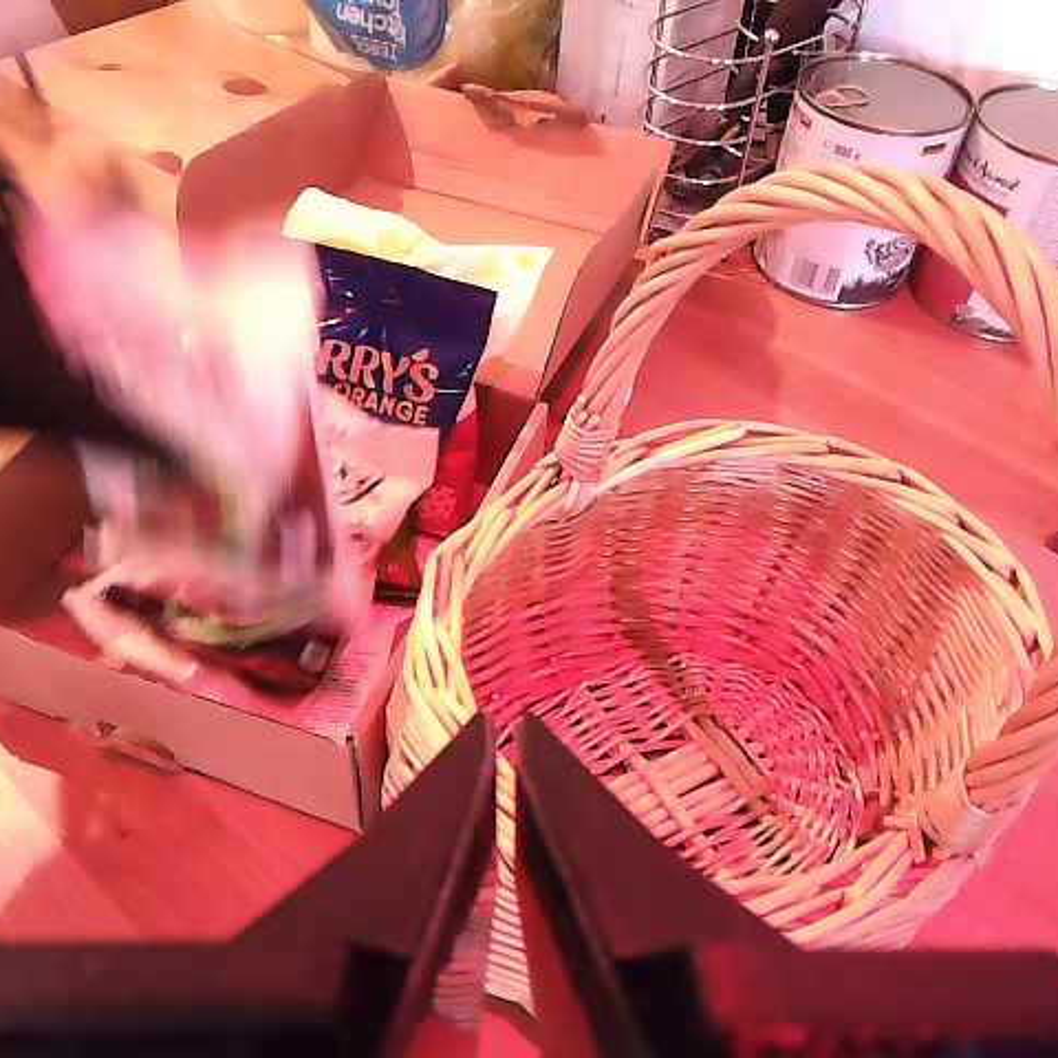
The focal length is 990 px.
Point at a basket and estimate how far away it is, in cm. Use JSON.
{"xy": [739, 662], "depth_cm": 41.9}
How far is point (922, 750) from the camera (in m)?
0.341
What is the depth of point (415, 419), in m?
0.431
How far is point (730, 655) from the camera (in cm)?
41.8
